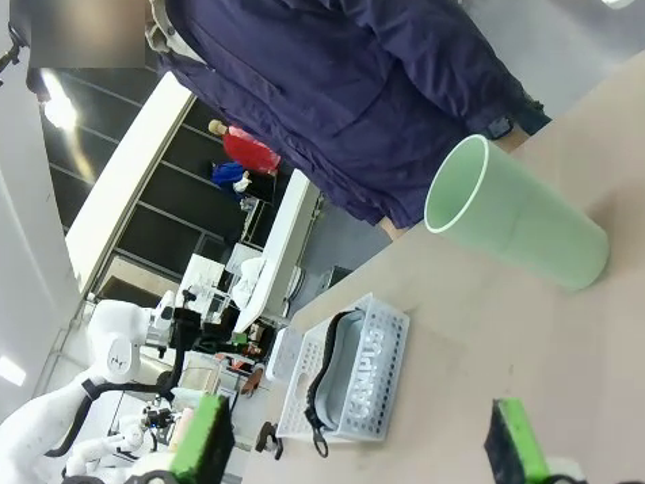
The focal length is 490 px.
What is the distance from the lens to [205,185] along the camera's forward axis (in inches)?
223.55

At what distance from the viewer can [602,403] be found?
33.5 cm

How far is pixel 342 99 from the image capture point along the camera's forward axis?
2.373 ft

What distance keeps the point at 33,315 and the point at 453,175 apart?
484.4cm

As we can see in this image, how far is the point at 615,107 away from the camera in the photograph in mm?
449

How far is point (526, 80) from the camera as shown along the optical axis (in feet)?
7.711

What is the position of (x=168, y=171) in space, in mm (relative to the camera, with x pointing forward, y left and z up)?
(5588, 1831, 844)

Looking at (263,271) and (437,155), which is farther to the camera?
(263,271)

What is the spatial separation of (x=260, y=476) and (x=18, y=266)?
3510 mm

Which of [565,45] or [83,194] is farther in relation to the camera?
[83,194]

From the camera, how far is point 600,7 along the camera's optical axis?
6.159 ft

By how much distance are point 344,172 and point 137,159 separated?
514.0cm

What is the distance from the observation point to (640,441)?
0.283 meters

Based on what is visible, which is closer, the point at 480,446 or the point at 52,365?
the point at 480,446

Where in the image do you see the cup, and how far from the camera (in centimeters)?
[519, 232], 36.4 centimeters

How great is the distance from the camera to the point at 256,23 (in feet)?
2.169

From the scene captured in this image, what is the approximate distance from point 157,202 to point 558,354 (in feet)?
18.437

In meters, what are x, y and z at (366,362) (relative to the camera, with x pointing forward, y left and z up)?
(0.667, -0.062, -0.169)
